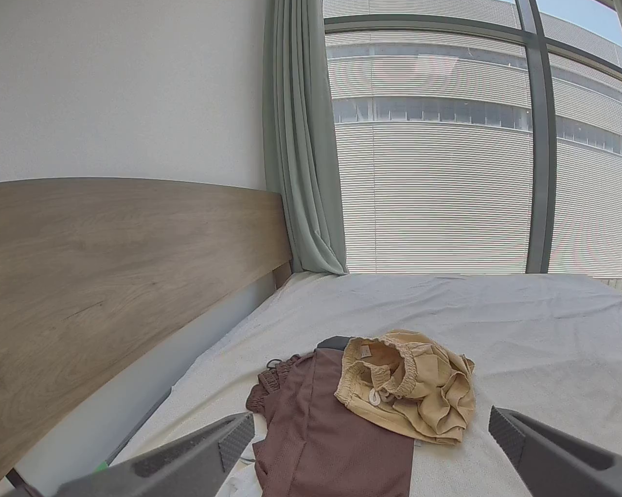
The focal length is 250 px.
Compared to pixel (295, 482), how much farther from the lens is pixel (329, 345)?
~13.2 in
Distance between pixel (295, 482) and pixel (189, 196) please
~30.2 in
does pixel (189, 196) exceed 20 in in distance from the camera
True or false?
True
